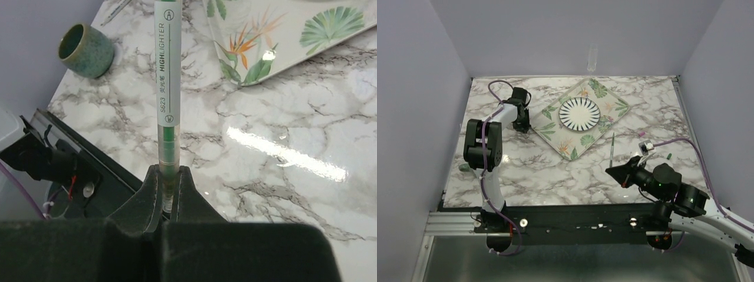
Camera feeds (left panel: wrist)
* **point 116,0 vs the green highlighter at 168,75 farther:** point 116,0
* **sensor-to-green cup at 85,50 distance (inches):** 21.0
* **point 363,249 distance from lens (inches):** 10.0
